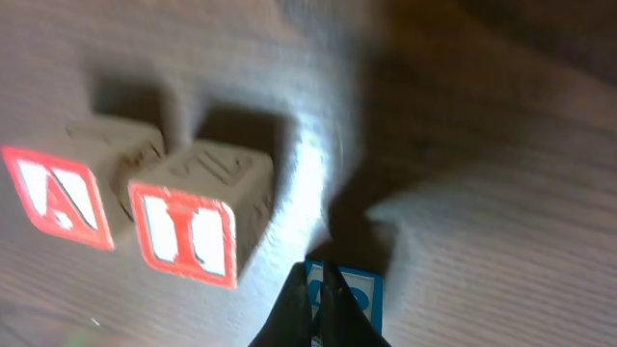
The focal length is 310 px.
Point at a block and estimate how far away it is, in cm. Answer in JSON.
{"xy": [73, 164], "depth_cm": 8.2}
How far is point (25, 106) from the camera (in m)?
0.116
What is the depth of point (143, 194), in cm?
8.0
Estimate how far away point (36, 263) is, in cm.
16.5
